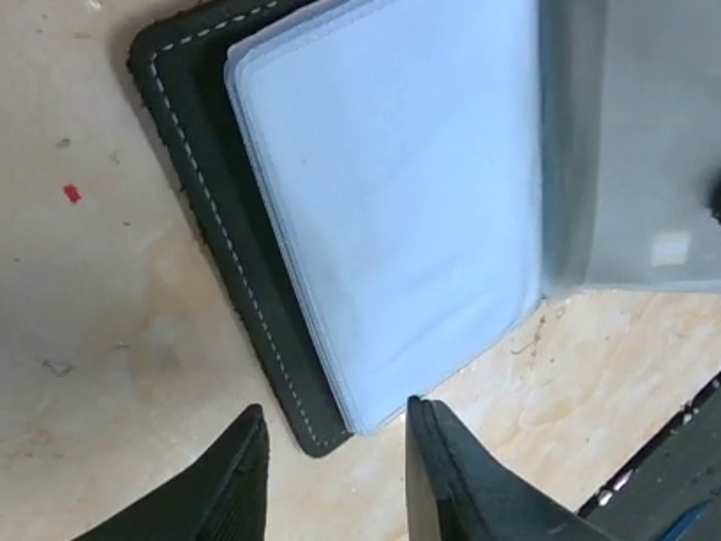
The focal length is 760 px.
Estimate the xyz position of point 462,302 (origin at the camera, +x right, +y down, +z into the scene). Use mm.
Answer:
(24, 8, 179)

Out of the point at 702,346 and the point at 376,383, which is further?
the point at 702,346

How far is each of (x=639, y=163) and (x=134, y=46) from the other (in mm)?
109

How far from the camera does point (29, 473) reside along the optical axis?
140 millimetres

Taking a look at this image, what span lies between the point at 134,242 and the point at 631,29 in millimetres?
104

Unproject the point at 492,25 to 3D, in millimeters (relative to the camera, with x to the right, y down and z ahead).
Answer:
(25, -47, 150)

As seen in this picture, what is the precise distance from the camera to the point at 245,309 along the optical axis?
0.151 meters

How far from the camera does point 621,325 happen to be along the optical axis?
0.785 feet

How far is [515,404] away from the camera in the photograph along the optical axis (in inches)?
8.76

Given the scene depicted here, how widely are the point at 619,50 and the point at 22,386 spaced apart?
13.1 cm

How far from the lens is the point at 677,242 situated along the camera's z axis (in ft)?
0.597

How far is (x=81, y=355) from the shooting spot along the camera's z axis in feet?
0.450

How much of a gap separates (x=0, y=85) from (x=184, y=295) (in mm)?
49

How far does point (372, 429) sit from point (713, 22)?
4.41 inches

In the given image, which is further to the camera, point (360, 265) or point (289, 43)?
point (360, 265)

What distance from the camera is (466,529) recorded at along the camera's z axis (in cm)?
8.9

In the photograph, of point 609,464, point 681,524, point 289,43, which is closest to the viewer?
point 289,43

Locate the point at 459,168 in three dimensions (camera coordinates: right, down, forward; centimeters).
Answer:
(2.0, -2.1, 16.0)

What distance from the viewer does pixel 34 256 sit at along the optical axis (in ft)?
0.413

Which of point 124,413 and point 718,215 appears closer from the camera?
point 124,413

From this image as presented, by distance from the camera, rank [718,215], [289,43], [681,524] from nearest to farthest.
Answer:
[289,43], [718,215], [681,524]

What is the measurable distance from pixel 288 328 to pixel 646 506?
20.9 centimetres

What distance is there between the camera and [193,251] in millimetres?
143
